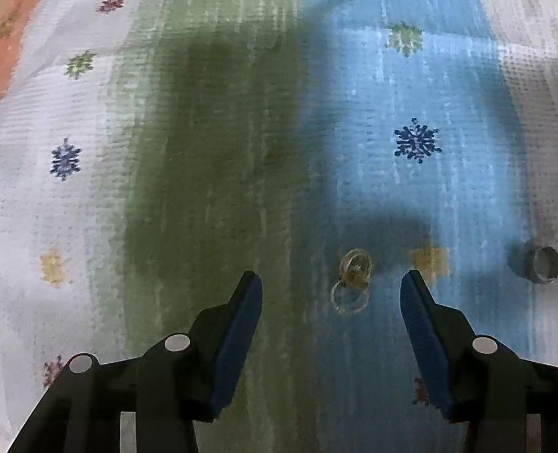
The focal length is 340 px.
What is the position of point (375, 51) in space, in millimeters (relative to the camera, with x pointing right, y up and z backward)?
(47, 90, -153)

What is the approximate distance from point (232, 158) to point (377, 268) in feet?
0.27

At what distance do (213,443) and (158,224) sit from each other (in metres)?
0.10

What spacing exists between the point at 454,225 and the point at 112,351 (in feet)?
0.56

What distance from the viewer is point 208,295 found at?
14.5 cm

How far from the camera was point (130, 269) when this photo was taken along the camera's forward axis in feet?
0.49

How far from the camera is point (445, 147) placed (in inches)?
5.70

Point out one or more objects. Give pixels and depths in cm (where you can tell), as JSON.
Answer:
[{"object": "gold ring", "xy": [353, 280]}, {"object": "silver ring", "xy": [536, 263]}, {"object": "striped cloth", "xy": [225, 64], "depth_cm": 16.1}]

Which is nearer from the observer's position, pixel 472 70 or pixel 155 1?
pixel 472 70

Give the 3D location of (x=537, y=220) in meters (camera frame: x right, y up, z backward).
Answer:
(0.128, 0.000, -0.135)

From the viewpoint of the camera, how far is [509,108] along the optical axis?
0.465 ft

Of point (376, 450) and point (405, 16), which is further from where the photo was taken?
point (405, 16)

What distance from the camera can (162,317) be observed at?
0.14 metres

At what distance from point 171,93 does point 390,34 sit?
12.0cm

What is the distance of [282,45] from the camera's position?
159 millimetres

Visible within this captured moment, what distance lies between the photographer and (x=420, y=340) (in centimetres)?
9.1

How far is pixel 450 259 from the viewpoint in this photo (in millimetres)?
139
